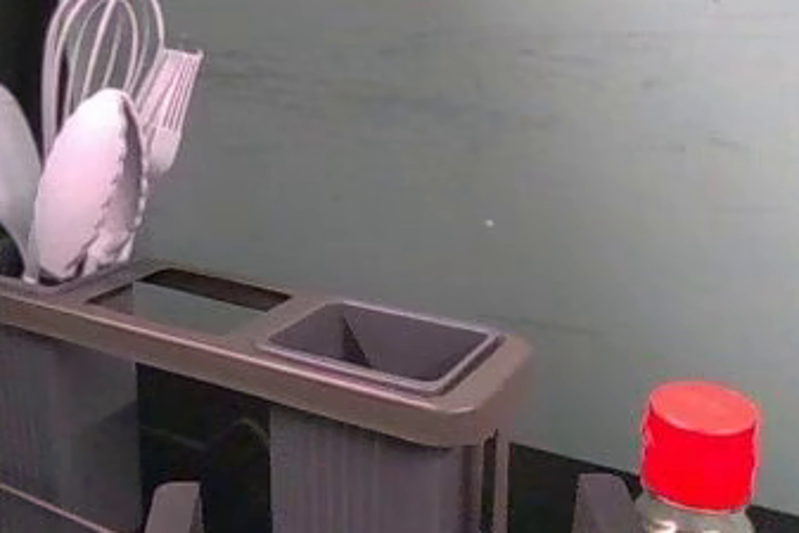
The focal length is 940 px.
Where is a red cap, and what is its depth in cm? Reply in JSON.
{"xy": [700, 425], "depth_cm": 24.9}
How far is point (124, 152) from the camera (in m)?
0.322
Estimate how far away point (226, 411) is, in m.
0.612
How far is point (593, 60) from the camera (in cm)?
77.1
